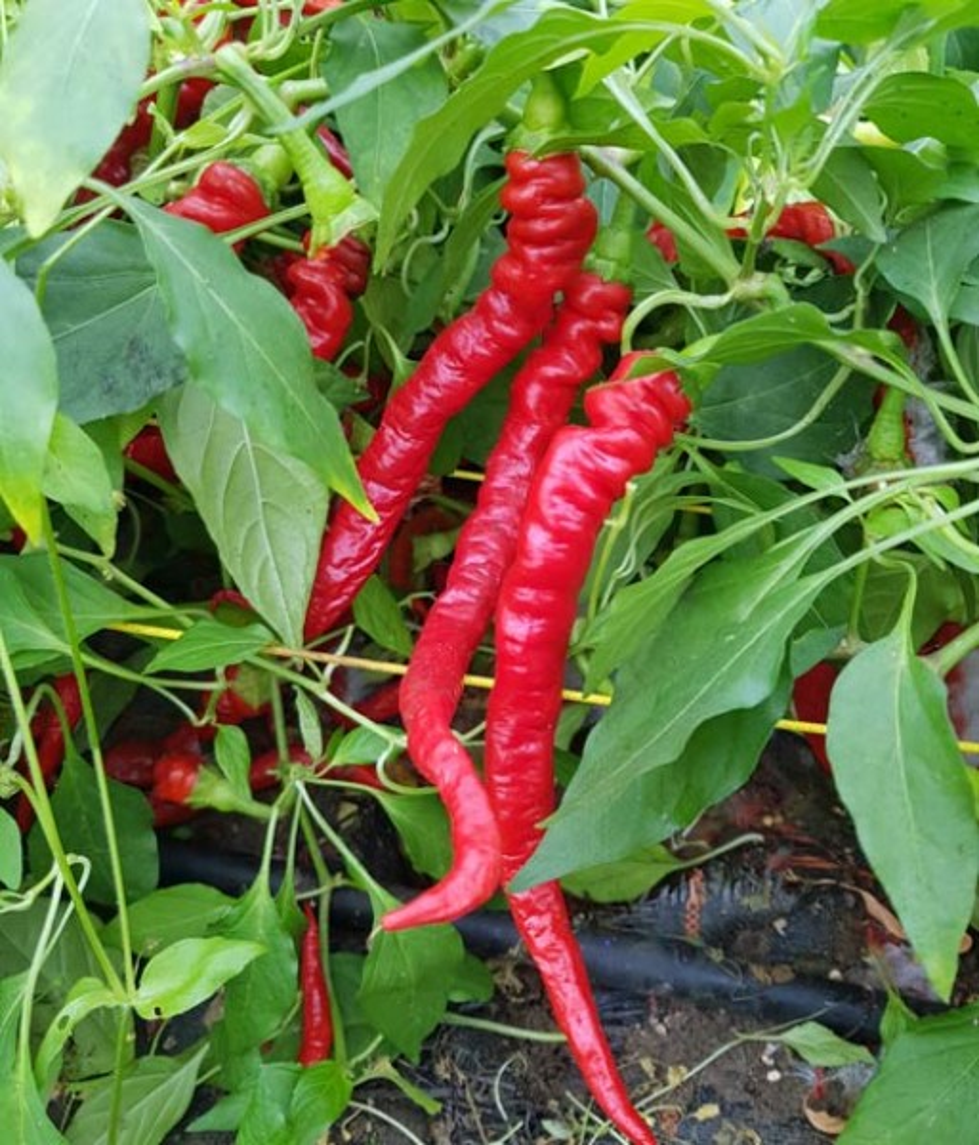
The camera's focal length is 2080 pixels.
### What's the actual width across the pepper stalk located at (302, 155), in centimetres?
about 0.9 centimeters

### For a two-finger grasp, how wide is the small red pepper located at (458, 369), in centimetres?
about 2.2 centimeters

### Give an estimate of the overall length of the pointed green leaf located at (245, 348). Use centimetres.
about 10.7 centimeters

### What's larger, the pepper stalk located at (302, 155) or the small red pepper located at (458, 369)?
the small red pepper

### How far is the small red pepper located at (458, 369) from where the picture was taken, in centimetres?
about 67.6 centimeters

